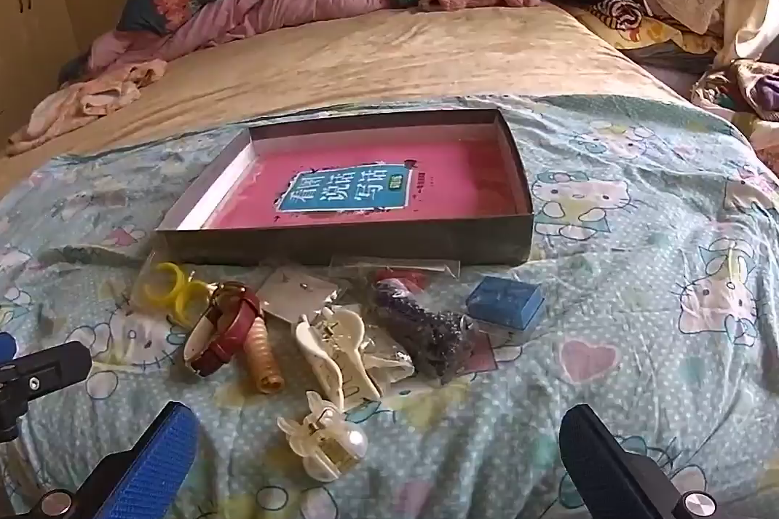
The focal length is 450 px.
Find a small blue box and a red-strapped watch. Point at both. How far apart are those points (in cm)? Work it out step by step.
Small blue box: at (501, 301), depth: about 26.9 cm
Red-strapped watch: at (243, 304), depth: about 29.2 cm
Gap in the image plane: about 16.7 cm
Depth gap = 29.2 - 26.9 = 2.3 cm
Total distance = sqrt(gap in the image plane^2 + depth gap^2) = sqrt(16.7^2 + 2.3^2) = 16.9 cm
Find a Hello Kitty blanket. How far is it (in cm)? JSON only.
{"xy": [704, 314], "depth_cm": 25.1}
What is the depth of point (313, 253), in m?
0.335
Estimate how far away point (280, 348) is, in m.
0.297
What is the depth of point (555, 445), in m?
0.217
